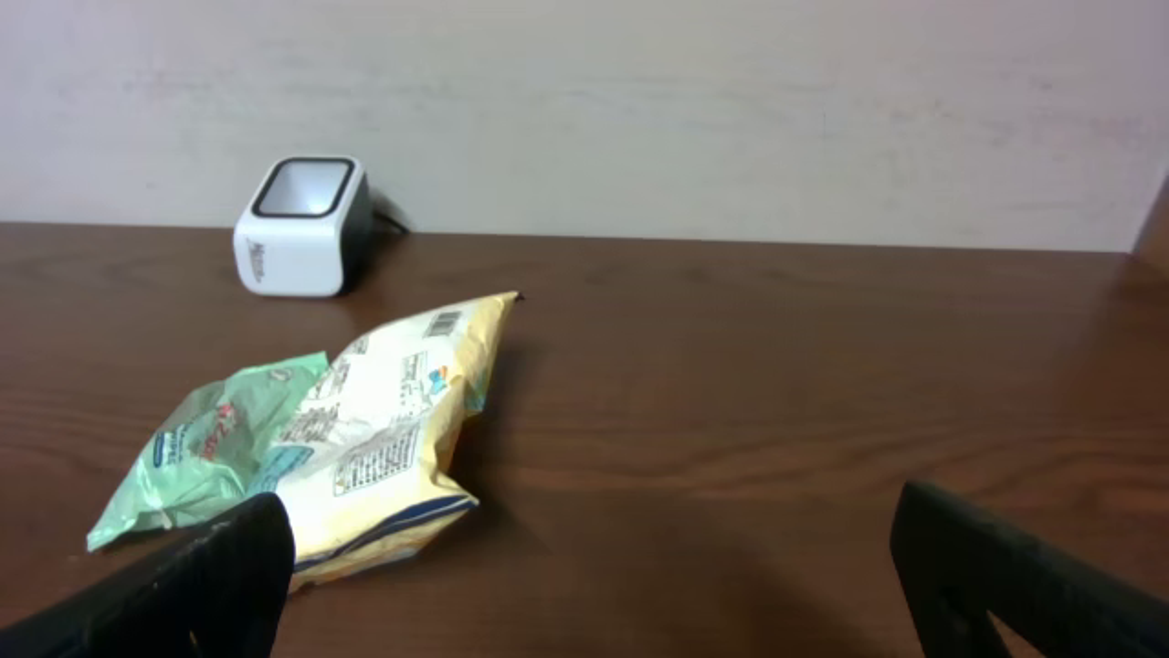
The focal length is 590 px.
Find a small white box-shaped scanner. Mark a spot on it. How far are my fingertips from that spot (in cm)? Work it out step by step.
Where the fingertips would meet: at (577, 544), depth ~ 9.5 cm
Small white box-shaped scanner: at (305, 220), depth ~ 47.2 cm
Forward = object depth - fingertip depth = 47.2 - 9.5 = 37.7 cm
Right of the fingertips ~ -21.8 cm
Down from the fingertips ~ -12.0 cm
Distance = sqrt(forward**2 + right**2 + down**2) = sqrt(37.7**2 + (-21.8)**2 + (-12.0)**2) = 45.2 cm
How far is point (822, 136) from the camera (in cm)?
55.0
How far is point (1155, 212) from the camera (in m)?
0.575
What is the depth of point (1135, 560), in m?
0.288
